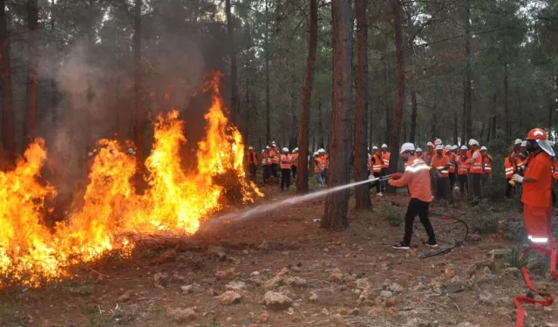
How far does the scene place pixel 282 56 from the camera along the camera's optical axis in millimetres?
16609

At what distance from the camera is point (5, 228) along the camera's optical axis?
272 inches

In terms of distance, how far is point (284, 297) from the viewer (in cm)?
520

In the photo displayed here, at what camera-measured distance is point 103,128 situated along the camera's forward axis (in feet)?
91.8

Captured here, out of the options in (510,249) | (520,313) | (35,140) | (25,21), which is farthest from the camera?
(25,21)

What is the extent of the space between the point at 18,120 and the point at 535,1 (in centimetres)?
2692

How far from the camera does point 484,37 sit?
27.3 meters

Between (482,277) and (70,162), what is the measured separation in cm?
2555

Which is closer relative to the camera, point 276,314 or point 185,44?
point 276,314

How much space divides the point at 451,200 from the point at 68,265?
438 inches

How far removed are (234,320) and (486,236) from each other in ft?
20.7

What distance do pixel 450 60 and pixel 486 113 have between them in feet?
70.3

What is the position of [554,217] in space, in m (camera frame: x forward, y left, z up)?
(11.23, -6.56, -1.29)

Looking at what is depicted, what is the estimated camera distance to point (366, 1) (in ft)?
38.1

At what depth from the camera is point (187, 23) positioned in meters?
17.6

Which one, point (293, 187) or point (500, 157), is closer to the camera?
point (293, 187)

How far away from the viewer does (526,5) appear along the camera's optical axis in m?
14.5

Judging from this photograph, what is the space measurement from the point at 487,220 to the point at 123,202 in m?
7.26

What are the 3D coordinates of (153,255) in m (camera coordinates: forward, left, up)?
(7.77, 2.08, -1.52)

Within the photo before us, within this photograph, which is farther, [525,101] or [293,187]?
[525,101]

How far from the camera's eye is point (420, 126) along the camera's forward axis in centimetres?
4662

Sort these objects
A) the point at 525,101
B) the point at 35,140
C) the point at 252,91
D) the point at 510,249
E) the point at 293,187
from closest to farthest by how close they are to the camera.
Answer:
the point at 510,249 < the point at 35,140 < the point at 293,187 < the point at 252,91 < the point at 525,101

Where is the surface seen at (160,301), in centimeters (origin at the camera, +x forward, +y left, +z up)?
(562, 141, -164)
